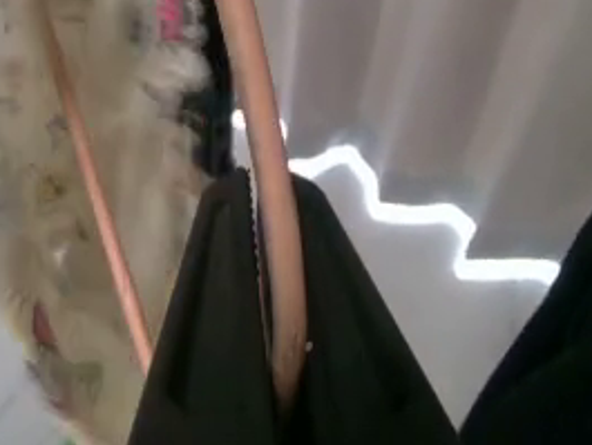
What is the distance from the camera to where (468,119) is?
50.88 inches

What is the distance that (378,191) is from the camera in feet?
4.59

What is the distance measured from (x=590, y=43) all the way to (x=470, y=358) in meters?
0.51

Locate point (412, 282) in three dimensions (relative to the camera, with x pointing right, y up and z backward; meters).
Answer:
(0.195, -0.103, -1.290)

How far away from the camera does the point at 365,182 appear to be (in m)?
1.41

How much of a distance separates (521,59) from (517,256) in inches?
13.89

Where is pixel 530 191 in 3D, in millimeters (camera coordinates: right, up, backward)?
(386, 54, -1269)

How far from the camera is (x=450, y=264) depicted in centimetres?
131.4

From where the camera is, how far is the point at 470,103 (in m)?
1.27

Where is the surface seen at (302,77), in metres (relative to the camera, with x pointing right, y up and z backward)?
(0.008, 0.277, -1.381)

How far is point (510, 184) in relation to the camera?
1.28m

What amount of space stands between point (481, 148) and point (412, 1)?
11.38 inches

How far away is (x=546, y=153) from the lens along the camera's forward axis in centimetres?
121.2

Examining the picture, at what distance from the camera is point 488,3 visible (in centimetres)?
112.6

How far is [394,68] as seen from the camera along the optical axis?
131.3 centimetres
